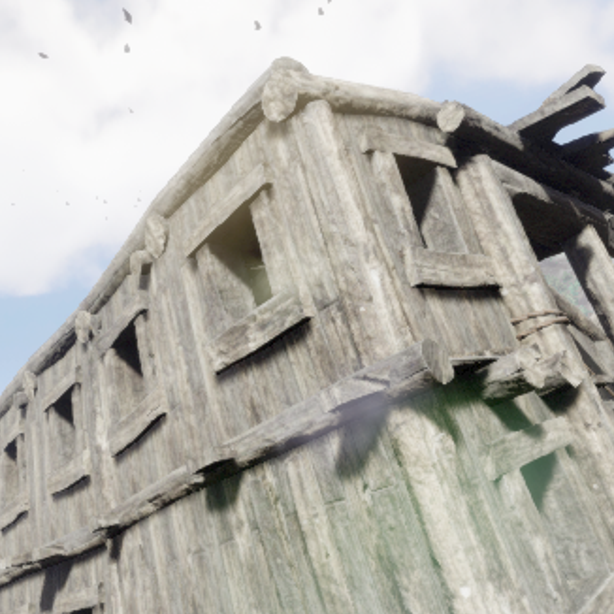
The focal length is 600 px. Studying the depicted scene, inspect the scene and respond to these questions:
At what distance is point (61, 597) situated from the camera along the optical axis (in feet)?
25.0

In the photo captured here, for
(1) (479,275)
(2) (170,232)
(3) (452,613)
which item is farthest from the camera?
(2) (170,232)

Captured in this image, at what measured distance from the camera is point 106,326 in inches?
296

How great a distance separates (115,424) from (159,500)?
134 centimetres

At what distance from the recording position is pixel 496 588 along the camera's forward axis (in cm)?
343

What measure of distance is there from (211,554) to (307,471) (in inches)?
61.9

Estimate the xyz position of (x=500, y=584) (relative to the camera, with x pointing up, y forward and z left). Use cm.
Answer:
(-164, 346, -114)

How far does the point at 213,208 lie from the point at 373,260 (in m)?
1.86

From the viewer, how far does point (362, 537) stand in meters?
4.04

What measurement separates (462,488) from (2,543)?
9003 mm

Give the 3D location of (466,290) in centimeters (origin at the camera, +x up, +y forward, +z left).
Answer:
(14, 527, -140)

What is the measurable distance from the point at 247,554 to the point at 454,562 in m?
2.07

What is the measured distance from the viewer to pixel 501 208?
5.95 metres

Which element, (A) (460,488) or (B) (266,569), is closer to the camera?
(A) (460,488)

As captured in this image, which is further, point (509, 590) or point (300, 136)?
point (300, 136)

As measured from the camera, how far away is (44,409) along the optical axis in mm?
8697

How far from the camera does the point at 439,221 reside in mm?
5763

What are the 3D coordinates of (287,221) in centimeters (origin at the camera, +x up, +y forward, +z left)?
(69, 489, 16)

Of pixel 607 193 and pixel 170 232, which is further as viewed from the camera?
pixel 607 193

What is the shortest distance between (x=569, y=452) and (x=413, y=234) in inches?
90.6

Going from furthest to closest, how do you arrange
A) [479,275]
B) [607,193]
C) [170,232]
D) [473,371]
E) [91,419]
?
[607,193], [91,419], [170,232], [479,275], [473,371]

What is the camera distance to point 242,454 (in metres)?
4.94

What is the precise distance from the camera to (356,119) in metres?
5.38
